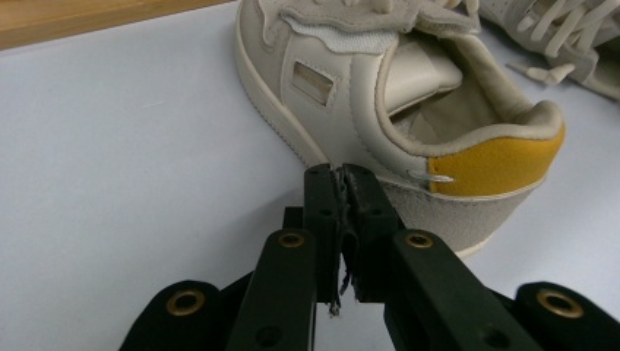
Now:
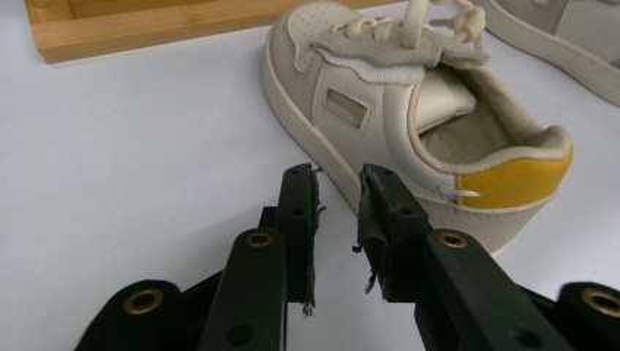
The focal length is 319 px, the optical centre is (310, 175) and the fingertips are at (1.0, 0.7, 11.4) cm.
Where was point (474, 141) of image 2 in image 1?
[459, 121]
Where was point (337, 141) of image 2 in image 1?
[305, 121]
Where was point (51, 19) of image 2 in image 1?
out of view
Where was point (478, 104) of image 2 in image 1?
[465, 79]
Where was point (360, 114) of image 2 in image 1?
[326, 89]
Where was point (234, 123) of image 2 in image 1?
[204, 108]
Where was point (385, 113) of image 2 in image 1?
[352, 86]
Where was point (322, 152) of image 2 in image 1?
[292, 134]
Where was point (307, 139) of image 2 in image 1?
[278, 120]
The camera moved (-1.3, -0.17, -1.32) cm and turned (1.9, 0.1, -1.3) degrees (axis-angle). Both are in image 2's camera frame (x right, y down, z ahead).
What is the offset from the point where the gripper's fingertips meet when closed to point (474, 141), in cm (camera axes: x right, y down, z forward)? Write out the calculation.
Match in image 1: (459, 121)
Lens distortion: small
Without the rotation = (459, 121) rotated by (-1.9, -0.1, 1.3) degrees = (459, 135)
Parallax in x = 459 - 474 = -15 px
Pixels from centre = 459 - 310 = 149 px
Depth = (focal length * move right - pixels from centre * move ahead) / parallax = (319 * (-1.3) - 149 * (-1.32)) / (-15) = (-414.7 - (-196.68)) / (-15) = -218.02 / (-15) = 14.5 cm
Right of the camera = (x - centre x) * depth / focal length = (474 - 310) * 14.5 / 319 = 7.5 cm
Down from the camera = (y - centre y) * depth / focal length = (141 - 175) * 14.5 / 319 = -1.5 cm
From the fingertips = (right, down, depth) - fingertips = (7.5, -1.5, 14.5) - (1.0, 0.7, 11.4) = (6.5, -2.2, 3.1) cm
Would the fingertips close on that exact spot? no
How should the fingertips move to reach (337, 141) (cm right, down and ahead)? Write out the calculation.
Match in image 1: (305, 121)
Lens distortion: small
Without the rotation = (305, 121) rotated by (-1.9, -0.1, 1.3) degrees = (306, 132)
Parallax in x = 306 - 337 = -31 px
Pixels from centre = 306 - 310 = -4 px
Depth = (focal length * move right - pixels from centre * move ahead) / parallax = (319 * (-1.3) - (-4) * (-1.32)) / (-31) = (-414.7 - 5.28) / (-31) = -419.98 / (-31) = 13.5 cm
Right of the camera = (x - centre x) * depth / focal length = (337 - 310) * 13.5 / 319 = 1.1 cm
Down from the camera = (y - centre y) * depth / focal length = (141 - 175) * 13.5 / 319 = -1.4 cm
From the fingertips = (right, down, depth) - fingertips = (1.1, -1.4, 13.5) - (1.0, 0.7, 11.4) = (0.1, -2.1, 2.1) cm
Would the fingertips close on that exact spot? no
